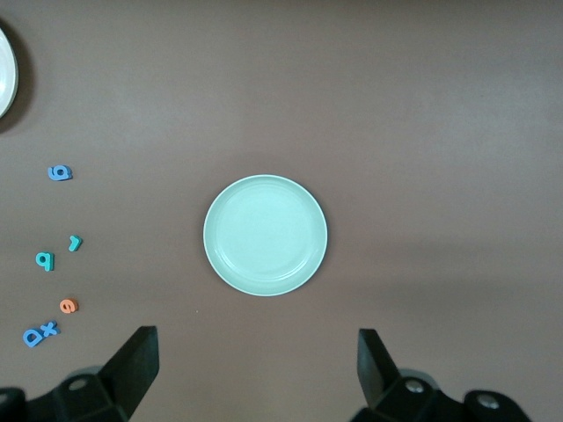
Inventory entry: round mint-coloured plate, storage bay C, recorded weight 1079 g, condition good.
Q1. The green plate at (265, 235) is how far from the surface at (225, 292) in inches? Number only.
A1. 4.9

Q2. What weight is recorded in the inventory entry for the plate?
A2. The recorded weight of the plate is 1079 g.

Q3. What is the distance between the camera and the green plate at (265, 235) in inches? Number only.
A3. 22.4

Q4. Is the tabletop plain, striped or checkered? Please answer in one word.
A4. Plain

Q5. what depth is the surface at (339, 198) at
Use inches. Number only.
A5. 22.1

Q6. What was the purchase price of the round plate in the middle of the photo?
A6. The price of the plate cannot be determined from the photo.

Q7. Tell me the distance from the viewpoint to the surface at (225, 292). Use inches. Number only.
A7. 23.2

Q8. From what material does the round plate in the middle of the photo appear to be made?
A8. The plate appears to be made of smooth plastic or glazed ceramic.

